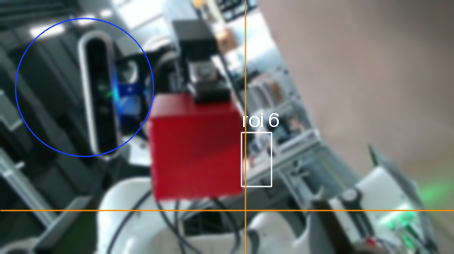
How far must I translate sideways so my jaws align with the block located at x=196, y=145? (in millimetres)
Left 12 millimeters
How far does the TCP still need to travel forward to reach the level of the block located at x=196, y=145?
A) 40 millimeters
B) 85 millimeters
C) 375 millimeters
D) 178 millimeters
B)
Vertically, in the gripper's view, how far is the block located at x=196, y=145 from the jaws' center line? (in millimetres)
Up 3 millimeters
